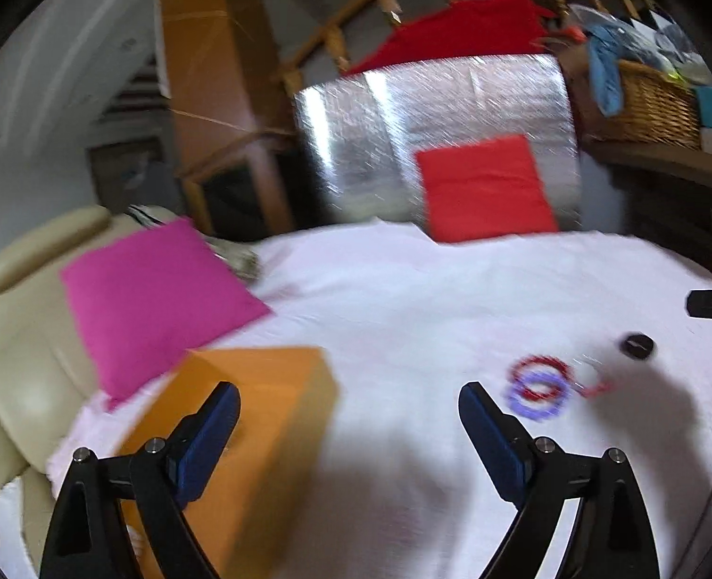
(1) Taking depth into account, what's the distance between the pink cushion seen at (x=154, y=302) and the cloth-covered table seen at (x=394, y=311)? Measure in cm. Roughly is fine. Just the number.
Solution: 43
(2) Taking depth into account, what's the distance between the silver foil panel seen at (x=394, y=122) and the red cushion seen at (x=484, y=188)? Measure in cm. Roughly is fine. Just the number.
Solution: 39
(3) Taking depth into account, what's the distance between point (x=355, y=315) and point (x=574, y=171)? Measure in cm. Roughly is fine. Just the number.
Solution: 95
